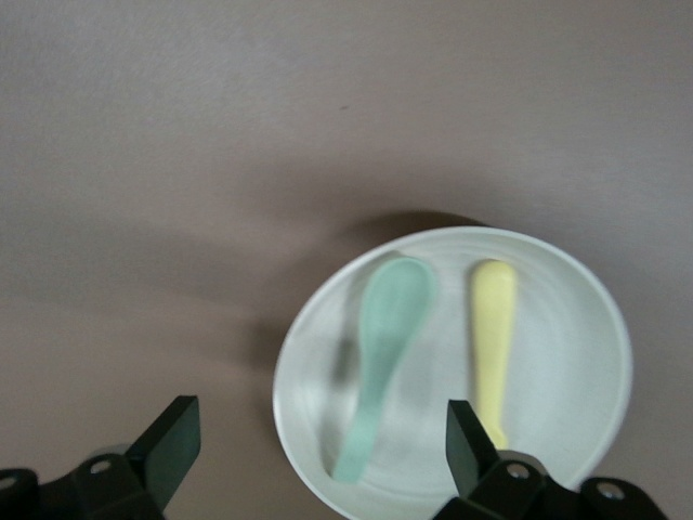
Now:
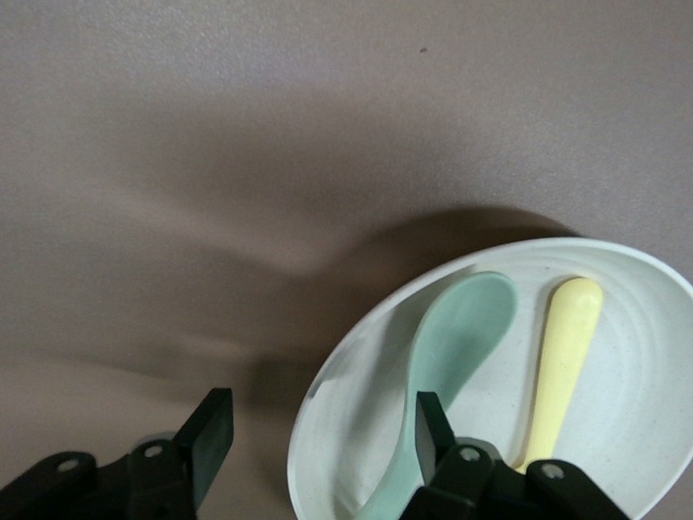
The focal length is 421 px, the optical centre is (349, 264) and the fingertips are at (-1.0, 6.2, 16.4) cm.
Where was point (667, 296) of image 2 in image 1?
[572, 276]
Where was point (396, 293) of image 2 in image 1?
[336, 274]
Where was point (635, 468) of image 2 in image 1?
[582, 428]
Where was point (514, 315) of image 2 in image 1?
[443, 294]
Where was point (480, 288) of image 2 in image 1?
[402, 272]
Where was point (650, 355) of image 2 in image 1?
[573, 324]
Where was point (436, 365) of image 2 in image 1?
[382, 333]
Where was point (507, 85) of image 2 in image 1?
[409, 124]
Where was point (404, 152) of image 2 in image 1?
[336, 176]
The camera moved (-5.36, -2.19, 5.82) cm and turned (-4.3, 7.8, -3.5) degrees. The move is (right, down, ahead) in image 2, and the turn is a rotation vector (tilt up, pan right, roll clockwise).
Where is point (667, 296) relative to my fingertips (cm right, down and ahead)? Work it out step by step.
Same point in image 1: (572, 276)
Lens distortion: small
Corrected for the turn = (572, 276) rotated by (4.3, -7.8, 3.5) degrees = (503, 256)
Disparity in x = 503 - 667 = -164 px
Pixels from centre = 503 - 349 = 154 px
Depth = (focal length * move right - pixels from centre * move ahead) / disparity = (421 * (-5.36) - 154 * 5.82) / (-164) = (-2256.56 - 896.28) / (-164) = -3152.84 / (-164) = 19.2 cm
Right of the camera = (x - centre x) * depth / focal length = (667 - 349) * 19.2 / 421 = 14.5 cm
Down from the camera = (y - centre y) * depth / focal length = (296 - 264) * 19.2 / 421 = 1.5 cm
From the fingertips = (right, down, depth) - fingertips = (14.5, 1.5, 19.2) - (-1.0, 6.2, 16.4) = (15.5, -4.7, 2.8) cm
Would closing now pinch that exact spot? no
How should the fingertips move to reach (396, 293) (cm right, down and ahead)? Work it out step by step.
Same point in image 1: (336, 274)
Lens distortion: small
Corrected for the turn = (336, 274) rotated by (4.3, -7.8, 3.5) degrees = (278, 240)
Disparity in x = 278 - 396 = -118 px
Pixels from centre = 278 - 349 = -71 px
Depth = (focal length * move right - pixels from centre * move ahead) / disparity = (421 * (-5.36) - (-71) * 5.82) / (-118) = (-2256.56 - (-413.22)) / (-118) = -1843.34 / (-118) = 15.6 cm
Right of the camera = (x - centre x) * depth / focal length = (396 - 349) * 15.6 / 421 = 1.7 cm
Down from the camera = (y - centre y) * depth / focal length = (293 - 264) * 15.6 / 421 = 1.1 cm
From the fingertips = (right, down, depth) - fingertips = (1.7, 1.1, 15.6) - (-1.0, 6.2, 16.4) = (2.7, -5.1, -0.8) cm
Would closing now pinch that exact spot? no
